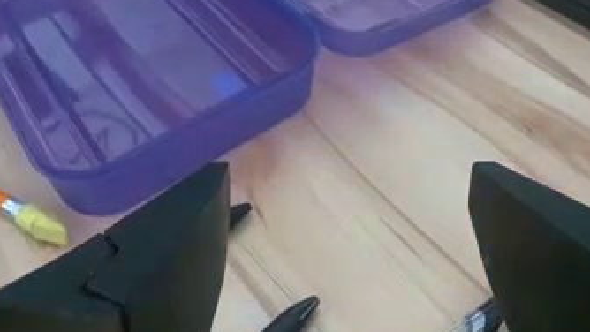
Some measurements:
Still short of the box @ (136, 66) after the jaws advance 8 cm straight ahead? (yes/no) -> yes
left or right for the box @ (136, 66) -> left
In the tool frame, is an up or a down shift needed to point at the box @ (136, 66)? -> down
